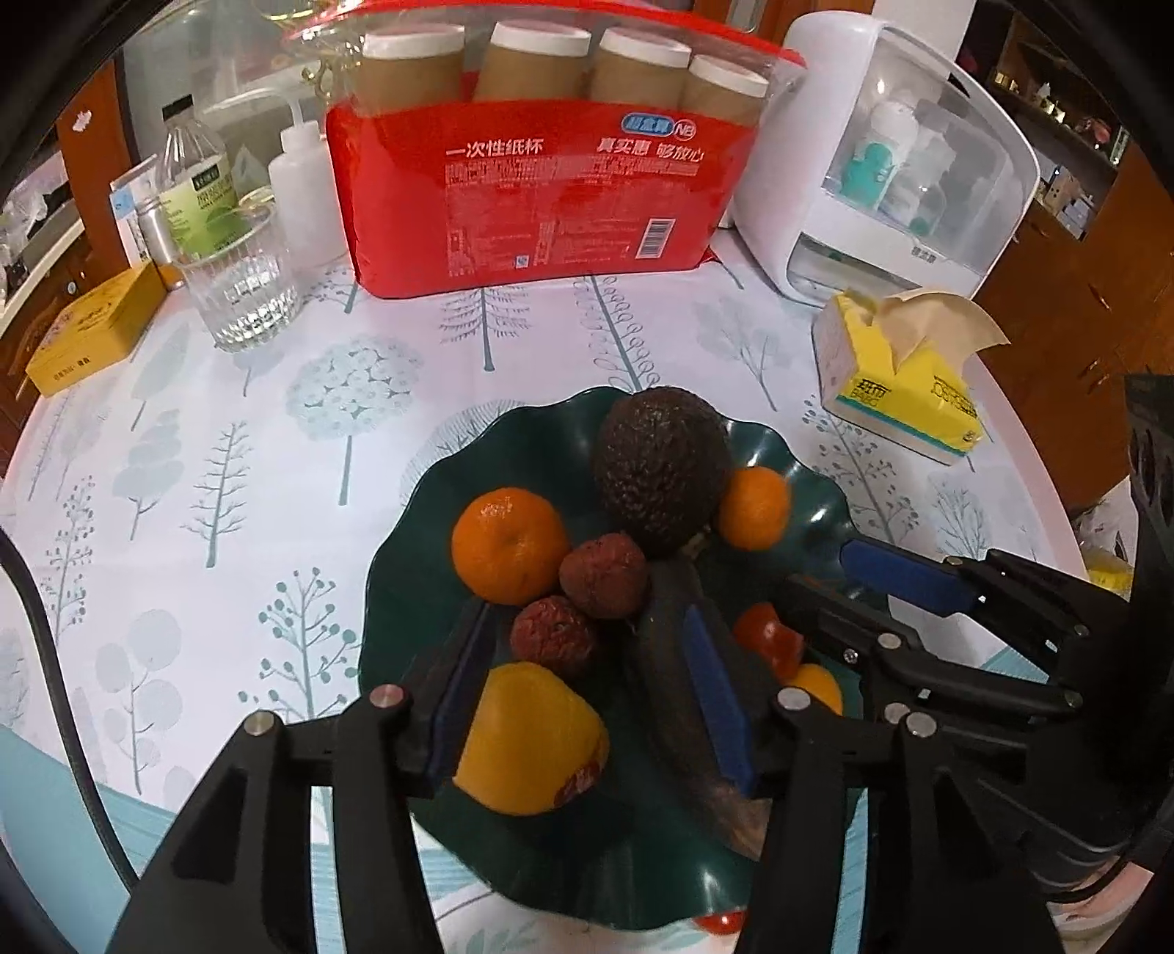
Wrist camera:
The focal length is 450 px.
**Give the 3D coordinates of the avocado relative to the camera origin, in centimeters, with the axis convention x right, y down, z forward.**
3.0, -1.4, 17.3

